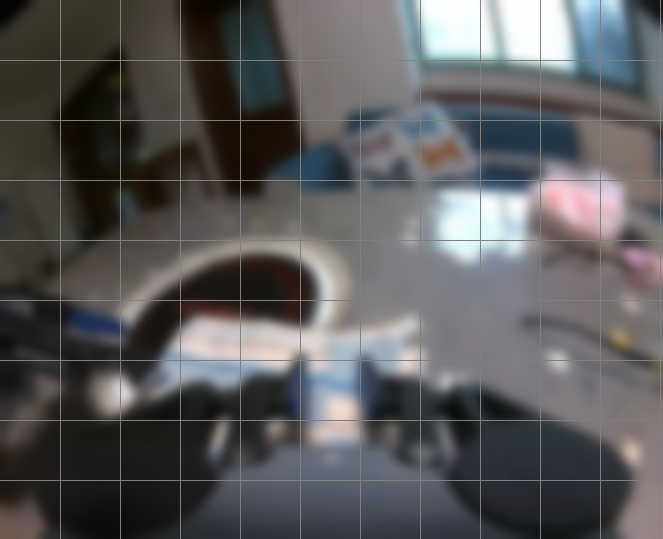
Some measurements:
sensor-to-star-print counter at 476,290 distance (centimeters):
26.2
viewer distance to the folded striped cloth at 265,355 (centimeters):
19.2
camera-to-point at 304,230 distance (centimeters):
43.3
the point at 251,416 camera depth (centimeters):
7.1
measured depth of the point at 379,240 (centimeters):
37.0
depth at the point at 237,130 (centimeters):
230.8
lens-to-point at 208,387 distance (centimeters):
8.5
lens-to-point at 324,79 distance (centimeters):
167.4
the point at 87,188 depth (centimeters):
329.4
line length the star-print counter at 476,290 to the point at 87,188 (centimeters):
502.6
